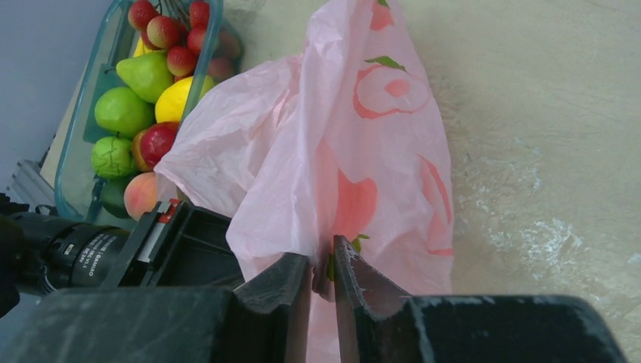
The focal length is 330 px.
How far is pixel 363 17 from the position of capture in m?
0.180

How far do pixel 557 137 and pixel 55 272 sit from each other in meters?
0.407

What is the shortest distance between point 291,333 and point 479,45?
13.87 inches

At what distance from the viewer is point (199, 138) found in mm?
277

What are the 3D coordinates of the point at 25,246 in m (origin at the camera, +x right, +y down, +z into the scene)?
(-0.199, 0.040, 0.214)

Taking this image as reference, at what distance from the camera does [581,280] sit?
0.264m

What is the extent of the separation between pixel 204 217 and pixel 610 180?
0.326 meters

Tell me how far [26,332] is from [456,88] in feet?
1.181

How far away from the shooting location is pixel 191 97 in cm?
37.9

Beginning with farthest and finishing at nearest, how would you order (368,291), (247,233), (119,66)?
(119,66) > (247,233) > (368,291)

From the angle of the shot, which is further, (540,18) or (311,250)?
(540,18)

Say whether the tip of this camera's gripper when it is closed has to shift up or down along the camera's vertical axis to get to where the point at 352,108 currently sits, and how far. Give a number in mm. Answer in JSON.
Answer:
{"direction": "up", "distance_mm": 67}

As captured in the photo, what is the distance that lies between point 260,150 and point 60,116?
711 mm

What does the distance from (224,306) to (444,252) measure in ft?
0.656

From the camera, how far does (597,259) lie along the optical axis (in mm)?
262

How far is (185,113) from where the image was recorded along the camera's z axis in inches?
14.91

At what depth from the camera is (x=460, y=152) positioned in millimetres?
321

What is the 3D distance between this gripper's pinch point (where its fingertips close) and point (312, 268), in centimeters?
2.2

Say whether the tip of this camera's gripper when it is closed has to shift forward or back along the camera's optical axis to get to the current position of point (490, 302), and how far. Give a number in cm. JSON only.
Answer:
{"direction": "back", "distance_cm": 11.5}

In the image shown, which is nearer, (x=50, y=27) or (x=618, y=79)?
(x=618, y=79)

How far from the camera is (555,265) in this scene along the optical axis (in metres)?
0.273

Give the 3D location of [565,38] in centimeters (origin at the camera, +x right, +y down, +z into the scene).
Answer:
(21.8, -13.5, 29.7)

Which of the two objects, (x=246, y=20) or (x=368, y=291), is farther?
(x=246, y=20)

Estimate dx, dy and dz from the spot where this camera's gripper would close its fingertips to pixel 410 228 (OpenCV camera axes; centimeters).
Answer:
(4.8, -0.3, 3.2)

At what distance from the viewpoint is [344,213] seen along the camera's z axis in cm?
15.8

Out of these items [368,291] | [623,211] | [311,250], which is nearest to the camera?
[368,291]

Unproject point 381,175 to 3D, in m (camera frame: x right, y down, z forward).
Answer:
(0.030, -0.006, 0.180)
